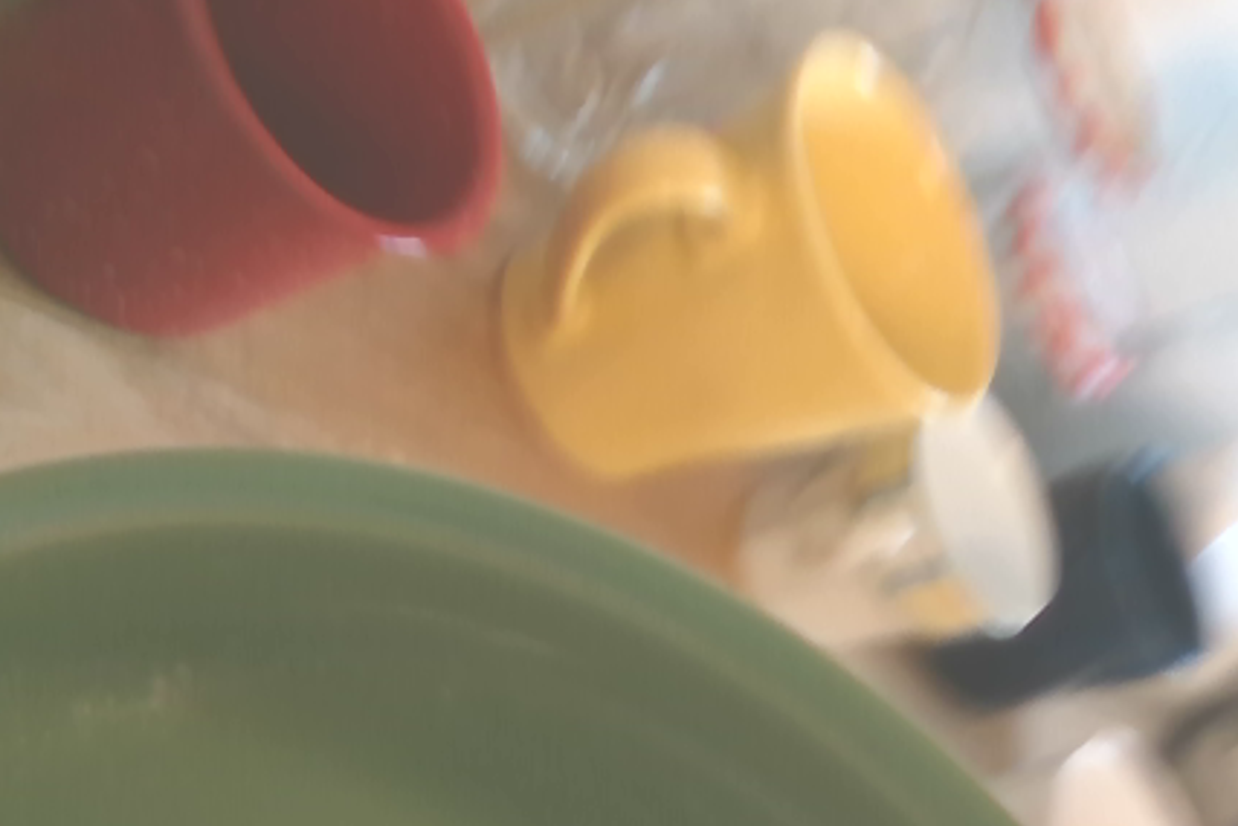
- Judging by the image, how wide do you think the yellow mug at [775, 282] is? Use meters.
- about 0.084 m
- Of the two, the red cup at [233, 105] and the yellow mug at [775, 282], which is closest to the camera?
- the red cup
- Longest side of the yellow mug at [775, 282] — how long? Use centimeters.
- about 12.6 cm
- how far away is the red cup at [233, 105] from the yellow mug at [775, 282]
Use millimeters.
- about 131 mm
